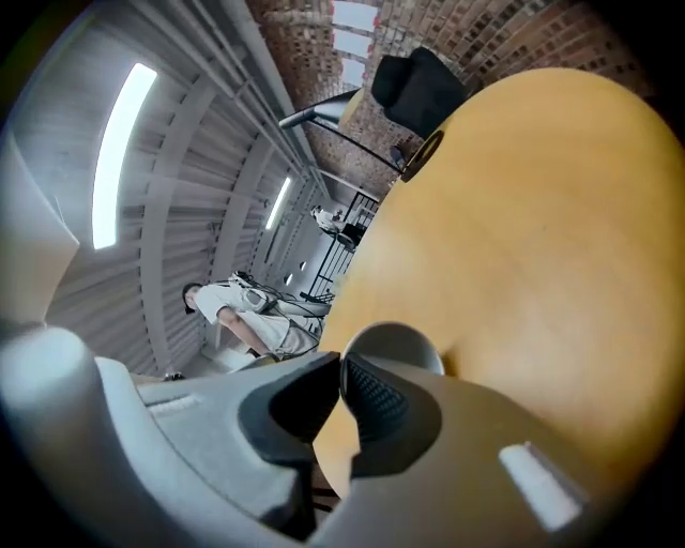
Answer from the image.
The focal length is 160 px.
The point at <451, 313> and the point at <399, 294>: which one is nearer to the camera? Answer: The point at <451, 313> is nearer.
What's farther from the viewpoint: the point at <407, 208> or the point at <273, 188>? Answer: The point at <273, 188> is further.
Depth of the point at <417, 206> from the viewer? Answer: Looks like 13.2 in.
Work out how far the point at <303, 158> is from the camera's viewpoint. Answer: The depth is 150.0 in.
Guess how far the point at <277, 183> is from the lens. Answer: Depth: 144.5 in.
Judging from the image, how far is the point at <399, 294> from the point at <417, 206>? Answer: roughly 8.7 in
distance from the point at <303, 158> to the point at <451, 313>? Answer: It's about 196.3 in.
